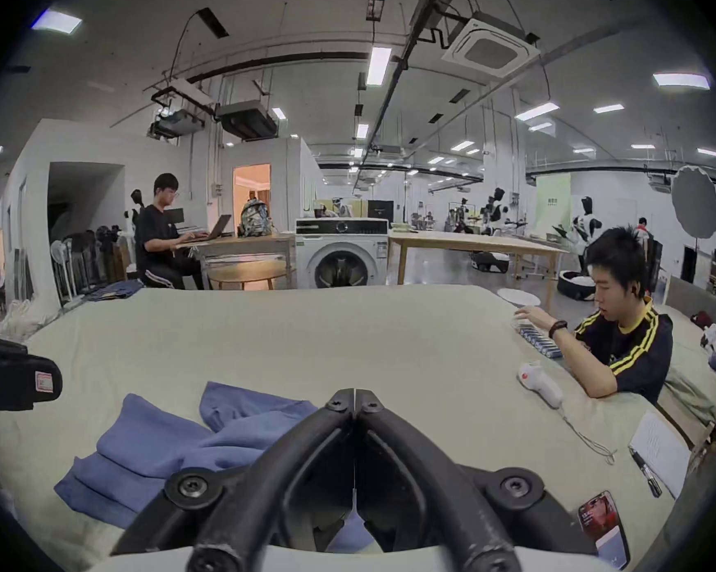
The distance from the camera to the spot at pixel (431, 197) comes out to 7.66 meters.
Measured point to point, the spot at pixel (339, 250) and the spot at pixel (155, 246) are 1.36 meters apart.
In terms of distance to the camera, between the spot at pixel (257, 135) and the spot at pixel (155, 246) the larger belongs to the spot at pixel (257, 135).
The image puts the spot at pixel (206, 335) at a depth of 0.56 meters.
